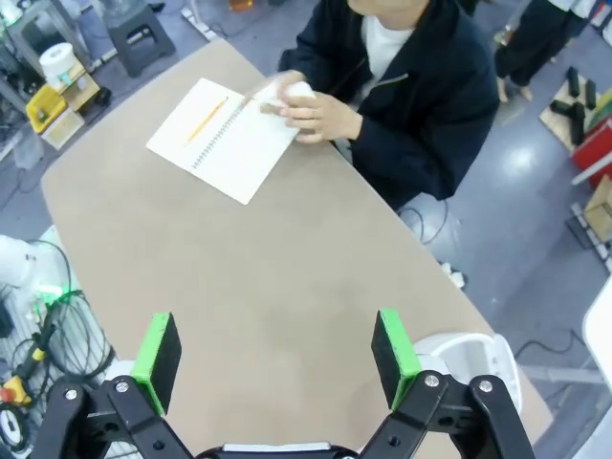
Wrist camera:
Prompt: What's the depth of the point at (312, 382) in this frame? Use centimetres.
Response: Depth: 57.1cm.

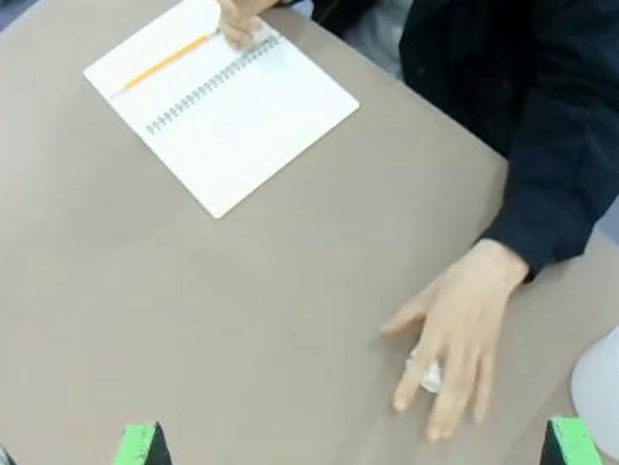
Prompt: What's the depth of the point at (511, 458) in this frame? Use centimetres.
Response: Depth: 57.9cm.

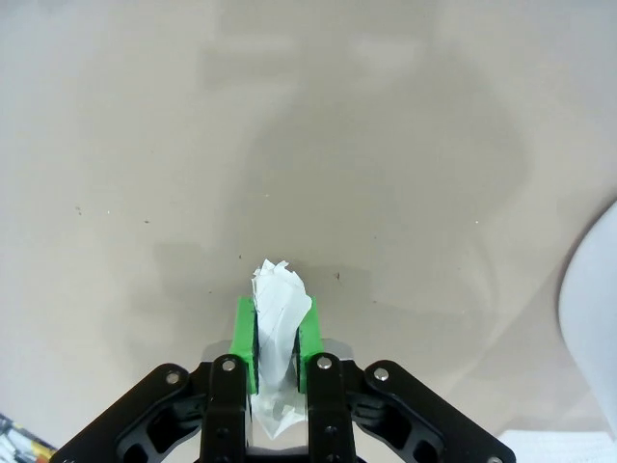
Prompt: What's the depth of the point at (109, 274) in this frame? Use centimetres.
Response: Depth: 15.8cm.

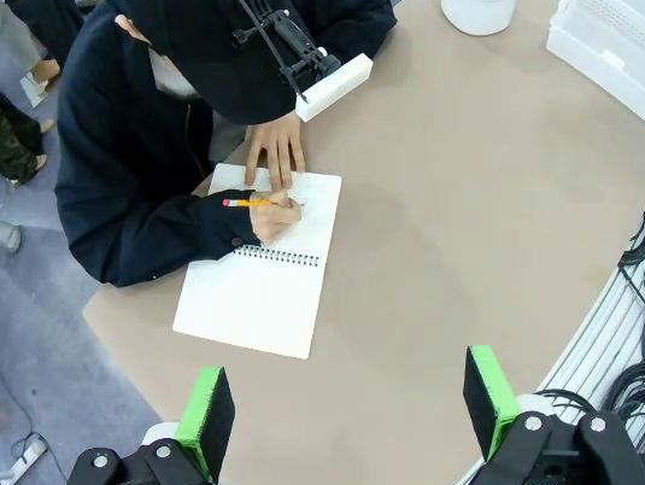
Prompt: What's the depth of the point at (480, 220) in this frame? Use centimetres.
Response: Depth: 62.2cm.

